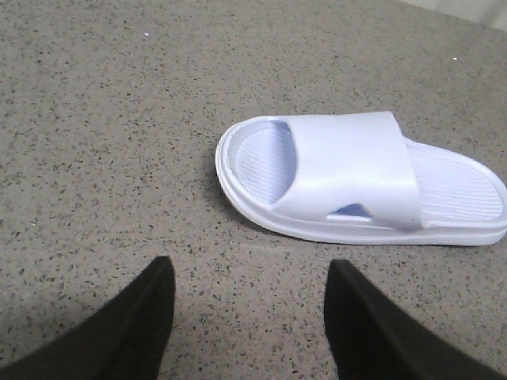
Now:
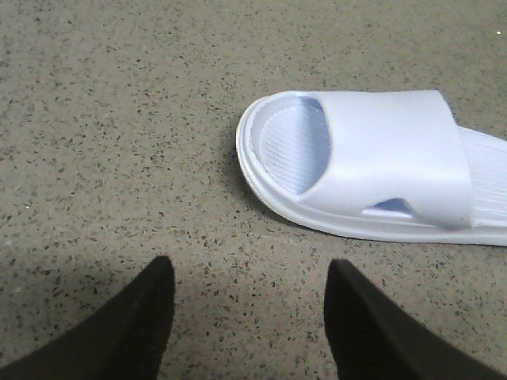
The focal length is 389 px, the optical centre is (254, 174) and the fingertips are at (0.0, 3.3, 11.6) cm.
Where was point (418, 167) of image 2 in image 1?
[372, 176]
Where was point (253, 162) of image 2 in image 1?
[230, 178]
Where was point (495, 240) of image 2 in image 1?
[450, 240]
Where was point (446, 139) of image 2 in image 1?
[395, 153]
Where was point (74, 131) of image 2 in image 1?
[73, 158]
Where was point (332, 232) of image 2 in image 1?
[303, 237]
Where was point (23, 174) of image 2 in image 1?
[29, 196]
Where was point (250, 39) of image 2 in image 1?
[228, 72]
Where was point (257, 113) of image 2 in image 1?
[233, 136]
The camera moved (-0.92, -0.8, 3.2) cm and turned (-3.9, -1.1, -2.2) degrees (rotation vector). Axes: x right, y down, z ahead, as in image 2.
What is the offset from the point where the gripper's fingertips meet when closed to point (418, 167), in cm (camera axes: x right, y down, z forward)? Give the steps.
Same point in image 1: (372, 176)
Lens distortion: small
Without the rotation = (372, 176) rotated by (3.9, 1.1, 2.2) degrees = (381, 154)
Shift in x = 381 - 418 = -37 px
Pixels from centre = 381 - 254 = 127 px
Depth = (focal length × move right - pixels from centre × move ahead) / shift = (389 × (-0.92) - 127 × 3.2) / (-37) = (-357.88 - 406.4) / (-37) = -764.28 / (-37) = 20.7 cm
Right of the camera = (x - centre x) × depth / focal length = (418 - 254) × 20.7 / 389 = 8.7 cm
Down from the camera = (y - centre y) × depth / focal length = (167 - 174) × 20.7 / 389 = -0.4 cm
Offset = (right, down, depth) - fingertips = (8.7, -0.4, 20.7) - (0.0, 3.3, 11.6) = (8.7, -3.7, 9.1) cm
Between the fingers? no
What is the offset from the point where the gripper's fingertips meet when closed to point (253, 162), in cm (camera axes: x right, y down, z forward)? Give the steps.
Same point in image 1: (230, 178)
Lens distortion: small
Without the rotation = (230, 178) rotated by (3.9, 1.1, 2.2) degrees = (238, 151)
Shift in x = 238 - 253 = -15 px
Pixels from centre = 238 - 254 = -16 px
Depth = (focal length × move right - pixels from centre × move ahead) / shift = (389 × (-0.92) - (-16) × 3.2) / (-15) = (-357.88 - (-51.2)) / (-15) = -306.68 / (-15) = 20.4 cm
Right of the camera = (x - centre x) × depth / focal length = (253 - 254) × 20.4 / 389 = -0.1 cm
Down from the camera = (y - centre y) × depth / focal length = (162 - 174) × 20.4 / 389 = -0.6 cm
Offset = (right, down, depth) - fingertips = (-0.1, -0.6, 20.4) - (0.0, 3.3, 11.6) = (-0.1, -3.9, 8.8) cm
Between the fingers? no
